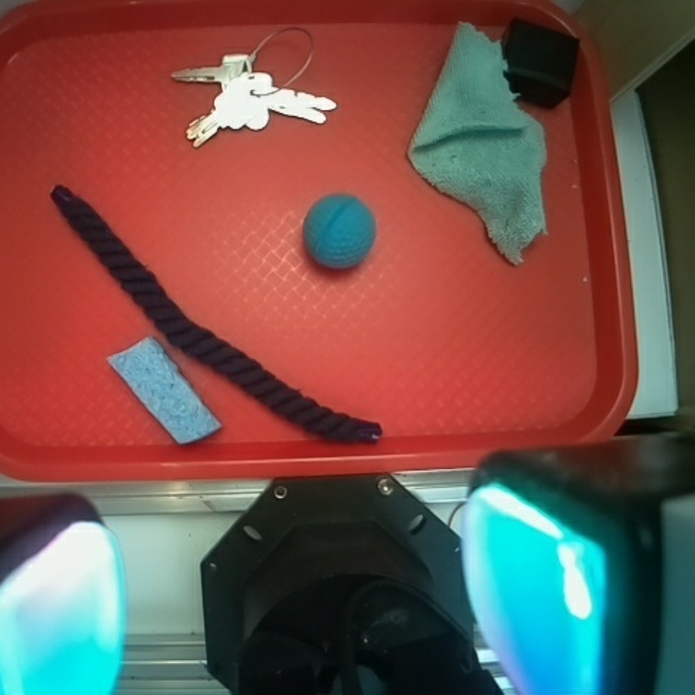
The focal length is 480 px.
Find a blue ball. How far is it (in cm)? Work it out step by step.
Pixel: (339, 230)
Edge pixels: (339, 194), (339, 270)
Apparent size = 270 − 194 = 76 px
Real size ≈ 4.0 cm
Depth = focal length × real size / apparent size = 480 × 4.0 / 76 = 25.3 cm
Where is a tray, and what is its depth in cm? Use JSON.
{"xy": [5, 420], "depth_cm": 27.7}
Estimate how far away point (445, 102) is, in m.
0.28
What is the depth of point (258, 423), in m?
0.28
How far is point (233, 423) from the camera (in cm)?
27.9
